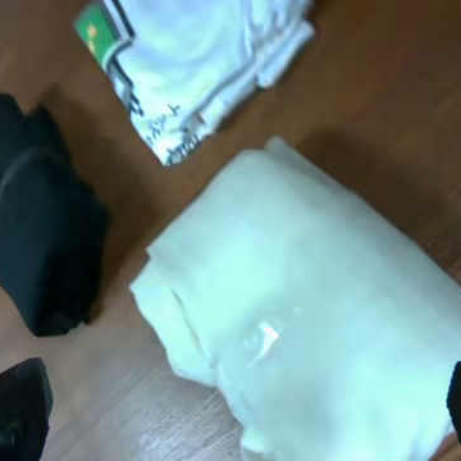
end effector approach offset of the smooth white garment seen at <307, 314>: 10 centimetres
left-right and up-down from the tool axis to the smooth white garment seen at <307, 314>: 2 centimetres to the right; 5 centimetres down
